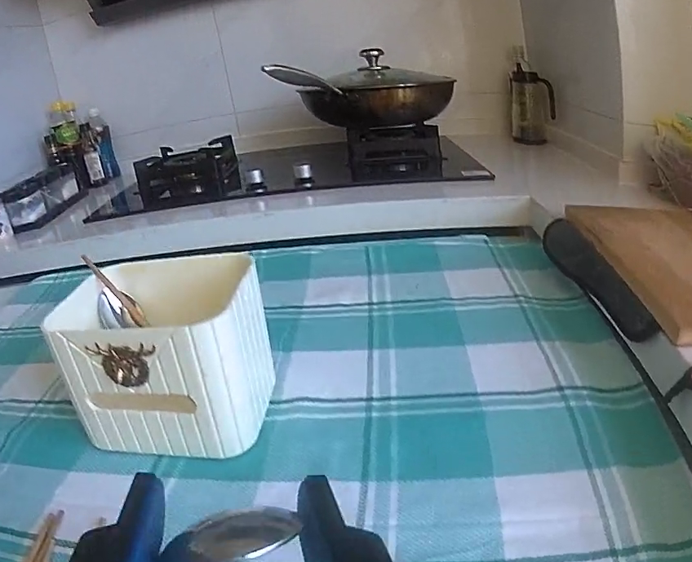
Camera-to-metal spoon near [233, 537] range in cm? No need to be exact.
=> 11 cm
Depth of the spot at [233, 399] from the viewer in cm? No need to be exact.
=> 37 cm
How far from the camera would you say the spot at [334, 458] is in cm? No need to be exact.
=> 37 cm
I'm trying to tell which is farther from the camera, the spot at [184, 501] or the spot at [427, 251].
=> The spot at [427, 251]
